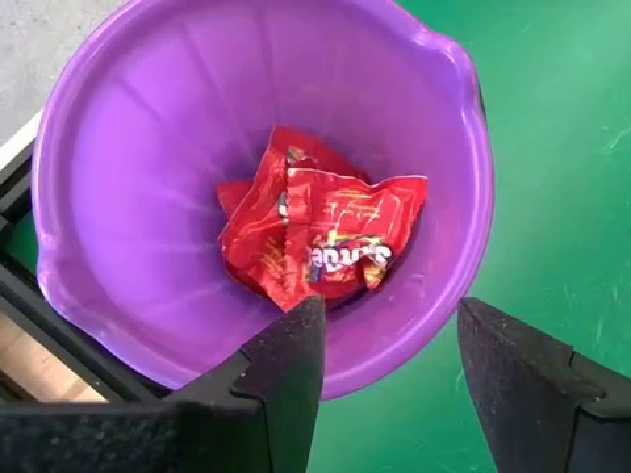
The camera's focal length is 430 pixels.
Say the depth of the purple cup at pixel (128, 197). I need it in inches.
7.8
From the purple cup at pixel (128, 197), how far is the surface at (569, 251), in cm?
28.4
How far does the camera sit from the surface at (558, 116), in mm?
302
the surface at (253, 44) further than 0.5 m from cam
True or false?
false
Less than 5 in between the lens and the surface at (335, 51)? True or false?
false
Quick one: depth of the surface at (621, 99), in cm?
30.4
